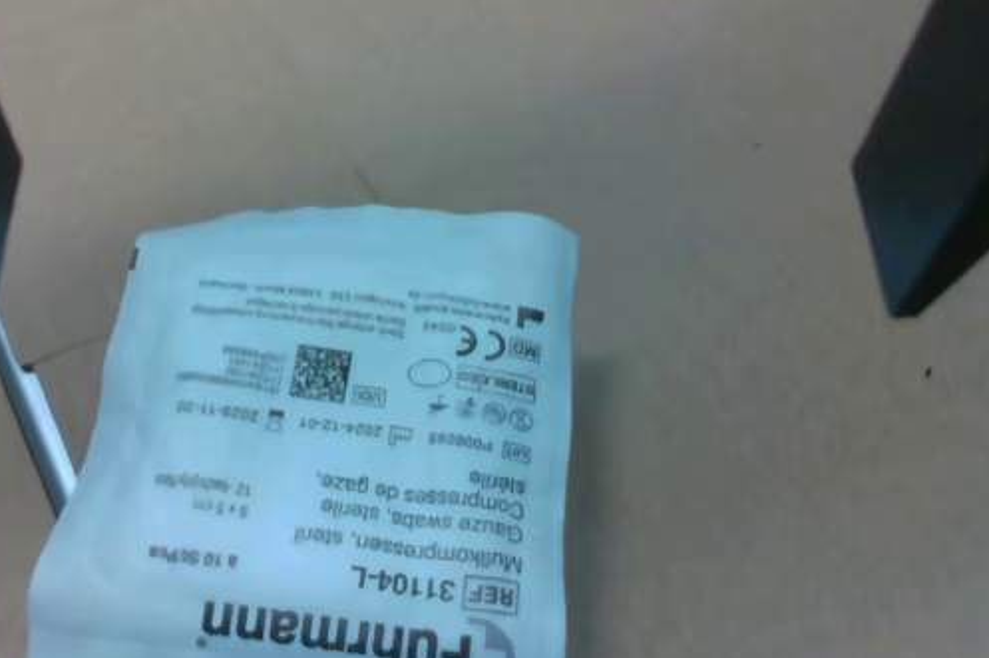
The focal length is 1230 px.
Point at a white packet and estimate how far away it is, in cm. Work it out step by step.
Pixel: (303, 555)
Edge pixels: (84, 469), (564, 503)
Size in pixels = sqrt((564 - 84)^2 + (503 - 469)^2) = 481 px
True size ≈ 6.8 cm
Distance from the camera = focal length * true size / size in pixels = 1230 * 6.8 / 481 = 17.4 cm
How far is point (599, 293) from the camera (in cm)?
22.4
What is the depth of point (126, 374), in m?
0.183
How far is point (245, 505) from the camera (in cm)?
16.9
